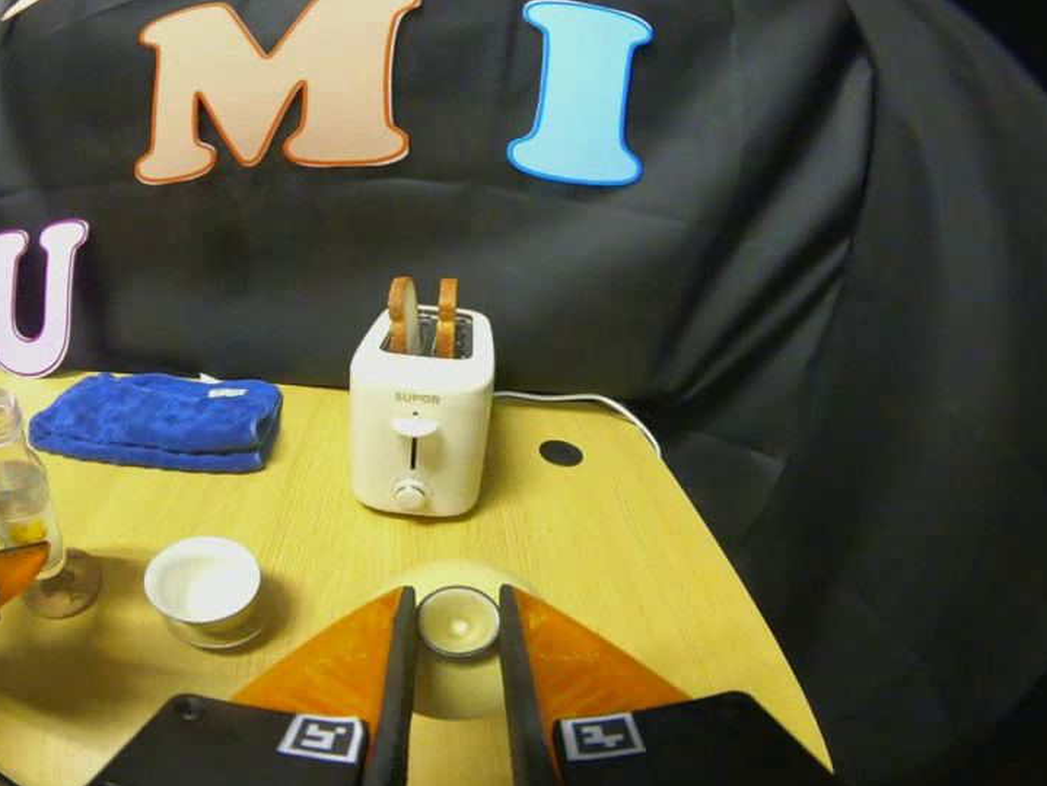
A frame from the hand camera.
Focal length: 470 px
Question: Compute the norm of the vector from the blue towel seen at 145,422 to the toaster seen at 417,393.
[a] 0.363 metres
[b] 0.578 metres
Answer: a

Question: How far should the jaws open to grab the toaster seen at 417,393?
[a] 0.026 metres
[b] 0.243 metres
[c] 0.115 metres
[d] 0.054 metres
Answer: c

